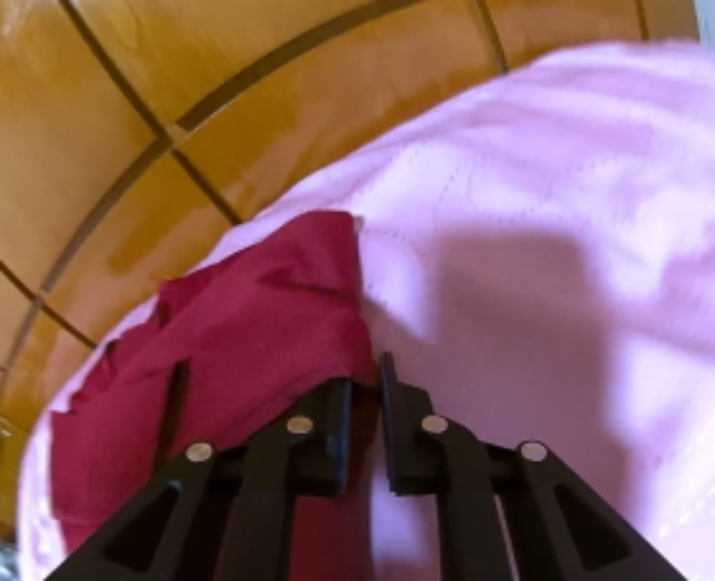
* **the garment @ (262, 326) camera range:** 17.5 centimetres.
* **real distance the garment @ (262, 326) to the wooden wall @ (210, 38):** 26.0 centimetres.
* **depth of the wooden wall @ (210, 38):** 20.4 centimetres.
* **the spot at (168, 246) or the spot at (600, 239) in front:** The spot at (600, 239).
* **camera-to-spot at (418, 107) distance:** 30.3 centimetres.
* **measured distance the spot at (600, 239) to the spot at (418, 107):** 25.3 centimetres.
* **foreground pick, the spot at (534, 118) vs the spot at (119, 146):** The spot at (534, 118).
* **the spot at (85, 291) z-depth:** 34.0 centimetres.
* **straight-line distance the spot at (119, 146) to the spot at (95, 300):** 23.5 centimetres.
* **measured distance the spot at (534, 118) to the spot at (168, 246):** 39.7 centimetres.
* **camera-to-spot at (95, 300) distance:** 35.4 centimetres.
